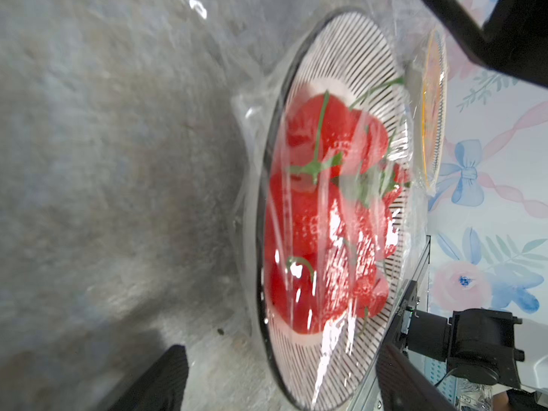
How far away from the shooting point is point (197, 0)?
0.10m

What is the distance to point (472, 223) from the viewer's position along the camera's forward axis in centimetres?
58.5

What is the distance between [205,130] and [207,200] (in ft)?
0.09

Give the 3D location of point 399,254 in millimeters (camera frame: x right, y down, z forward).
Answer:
(112, 41, 219)

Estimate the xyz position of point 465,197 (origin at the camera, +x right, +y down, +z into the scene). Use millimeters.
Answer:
(456, -17, 584)

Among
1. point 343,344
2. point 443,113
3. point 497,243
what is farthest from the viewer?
point 497,243

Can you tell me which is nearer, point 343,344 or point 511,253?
point 343,344

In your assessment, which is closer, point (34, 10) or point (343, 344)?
point (34, 10)

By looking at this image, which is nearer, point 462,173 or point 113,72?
point 113,72

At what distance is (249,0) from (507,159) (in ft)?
2.14

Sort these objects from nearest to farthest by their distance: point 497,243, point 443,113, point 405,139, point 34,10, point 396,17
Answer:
point 34,10 → point 405,139 → point 396,17 → point 443,113 → point 497,243

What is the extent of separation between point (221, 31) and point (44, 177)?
0.08m

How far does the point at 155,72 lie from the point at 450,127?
0.67 meters

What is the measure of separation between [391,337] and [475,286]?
0.42m

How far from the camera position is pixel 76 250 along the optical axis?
0.07 metres

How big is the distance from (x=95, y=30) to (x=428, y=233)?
74.5 cm

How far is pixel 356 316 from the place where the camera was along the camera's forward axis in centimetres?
15.6

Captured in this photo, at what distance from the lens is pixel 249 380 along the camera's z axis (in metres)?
0.13

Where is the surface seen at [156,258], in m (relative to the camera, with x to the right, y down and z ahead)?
(-0.042, 0.018, 0.092)

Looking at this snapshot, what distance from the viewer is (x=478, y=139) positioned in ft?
1.79

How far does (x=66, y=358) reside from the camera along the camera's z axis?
7.4 centimetres

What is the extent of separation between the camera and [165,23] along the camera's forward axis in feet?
0.29

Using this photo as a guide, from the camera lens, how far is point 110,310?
0.267ft
